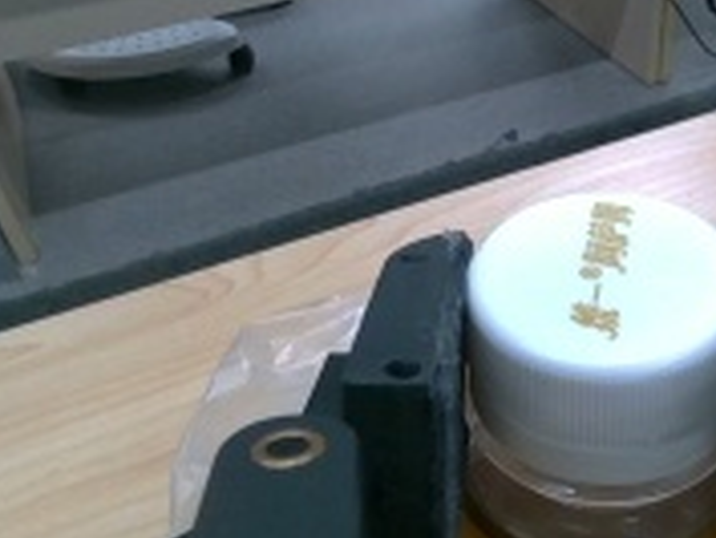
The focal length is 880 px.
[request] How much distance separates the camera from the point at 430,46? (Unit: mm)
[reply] approx. 1889mm
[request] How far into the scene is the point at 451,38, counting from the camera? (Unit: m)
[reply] approx. 1.911m
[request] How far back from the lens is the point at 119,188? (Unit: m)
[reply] approx. 1.628m
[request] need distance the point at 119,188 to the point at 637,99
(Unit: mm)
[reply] approx. 960mm
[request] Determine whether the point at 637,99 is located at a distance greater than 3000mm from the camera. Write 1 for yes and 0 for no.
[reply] 0
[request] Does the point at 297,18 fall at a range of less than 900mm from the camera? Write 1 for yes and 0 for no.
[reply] 0
